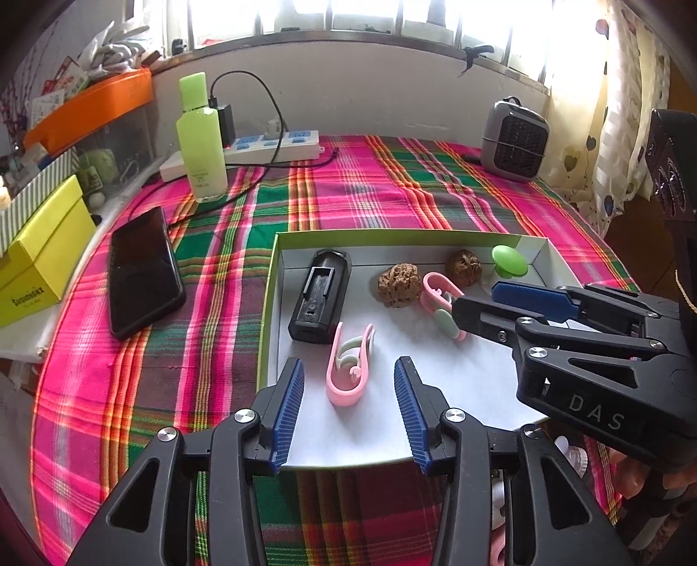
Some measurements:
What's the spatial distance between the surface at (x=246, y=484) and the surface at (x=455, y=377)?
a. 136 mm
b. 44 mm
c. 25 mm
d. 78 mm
a
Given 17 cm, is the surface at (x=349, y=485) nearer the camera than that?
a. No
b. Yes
b
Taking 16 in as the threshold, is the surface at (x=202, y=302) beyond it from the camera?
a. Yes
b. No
b
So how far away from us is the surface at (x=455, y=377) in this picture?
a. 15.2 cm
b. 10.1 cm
a
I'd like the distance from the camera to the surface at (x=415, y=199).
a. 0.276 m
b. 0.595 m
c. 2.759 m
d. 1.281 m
a
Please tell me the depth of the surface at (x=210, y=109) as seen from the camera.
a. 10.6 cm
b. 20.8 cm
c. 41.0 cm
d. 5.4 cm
b
